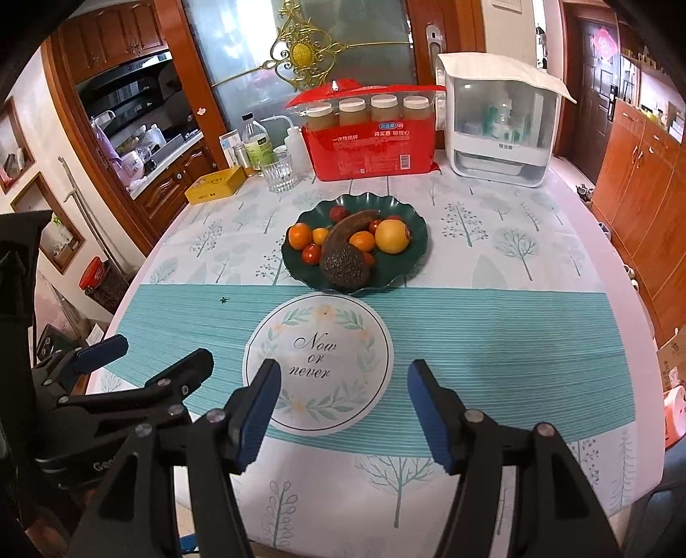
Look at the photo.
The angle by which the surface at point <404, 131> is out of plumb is 5 degrees.
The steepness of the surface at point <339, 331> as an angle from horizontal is 1 degree.
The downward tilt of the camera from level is 49 degrees.
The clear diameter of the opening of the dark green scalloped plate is 22 cm.
